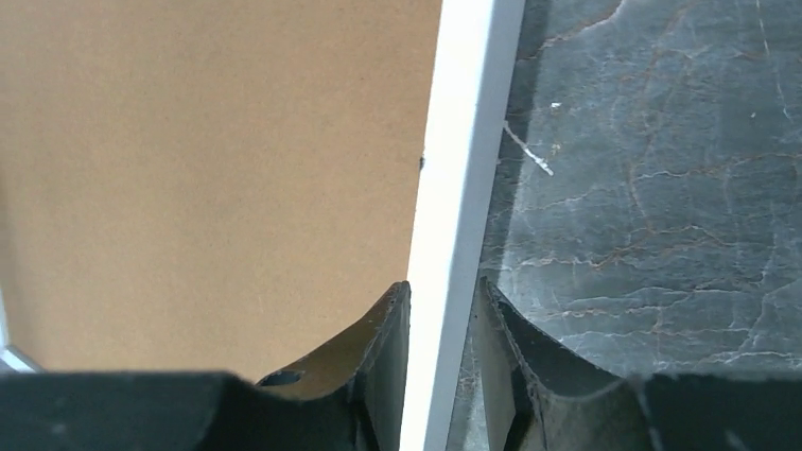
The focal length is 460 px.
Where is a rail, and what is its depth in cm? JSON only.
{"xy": [467, 142], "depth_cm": 15.6}
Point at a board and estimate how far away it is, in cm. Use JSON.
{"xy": [212, 163], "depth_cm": 22.8}
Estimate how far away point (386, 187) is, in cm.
18.2
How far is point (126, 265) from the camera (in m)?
0.285
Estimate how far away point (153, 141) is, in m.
0.248
